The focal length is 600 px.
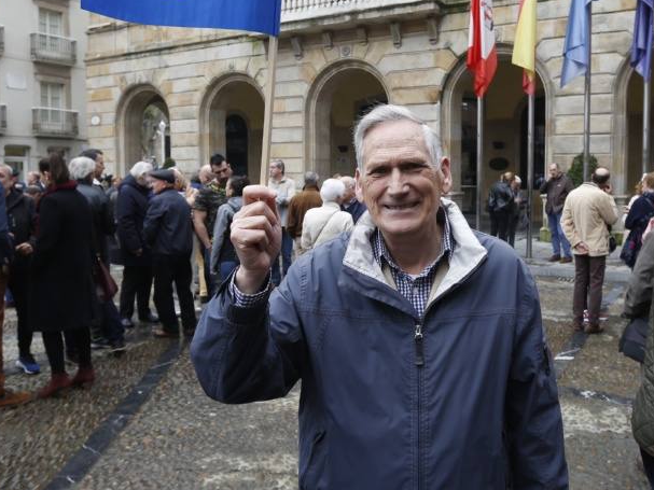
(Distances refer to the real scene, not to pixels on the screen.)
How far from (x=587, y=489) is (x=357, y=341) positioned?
2.52m

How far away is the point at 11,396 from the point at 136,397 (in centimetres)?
89

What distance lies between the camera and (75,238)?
4.98 metres

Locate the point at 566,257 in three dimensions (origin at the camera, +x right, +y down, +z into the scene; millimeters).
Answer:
(4799, 258, 11696)

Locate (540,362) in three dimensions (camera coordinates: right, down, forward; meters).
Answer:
(0.58, 0.32, 1.61)

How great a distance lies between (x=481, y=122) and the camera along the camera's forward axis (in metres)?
11.2

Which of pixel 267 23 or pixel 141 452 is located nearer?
pixel 267 23

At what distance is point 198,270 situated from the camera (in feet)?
29.5

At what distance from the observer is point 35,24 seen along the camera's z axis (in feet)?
96.5

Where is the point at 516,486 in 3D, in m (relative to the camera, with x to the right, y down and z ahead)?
(0.53, 0.67, 1.68)

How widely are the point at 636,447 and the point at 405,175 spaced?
125 inches

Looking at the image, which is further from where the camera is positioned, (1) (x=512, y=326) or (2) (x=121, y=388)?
(2) (x=121, y=388)

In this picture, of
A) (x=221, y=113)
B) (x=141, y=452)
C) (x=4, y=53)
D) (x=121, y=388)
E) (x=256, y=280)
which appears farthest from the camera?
(x=4, y=53)

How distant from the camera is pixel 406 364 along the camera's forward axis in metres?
1.49

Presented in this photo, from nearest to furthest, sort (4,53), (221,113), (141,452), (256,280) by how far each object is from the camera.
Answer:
1. (256,280)
2. (141,452)
3. (221,113)
4. (4,53)

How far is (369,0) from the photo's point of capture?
48.8ft

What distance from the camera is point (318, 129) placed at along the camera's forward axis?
668 inches

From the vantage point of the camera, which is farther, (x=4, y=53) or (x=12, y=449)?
(x=4, y=53)

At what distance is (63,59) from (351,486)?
33229 millimetres

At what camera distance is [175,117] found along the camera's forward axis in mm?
19379

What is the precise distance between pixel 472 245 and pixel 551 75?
13.2 metres

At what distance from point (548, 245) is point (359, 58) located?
6.90 metres

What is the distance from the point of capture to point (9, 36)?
28687 millimetres
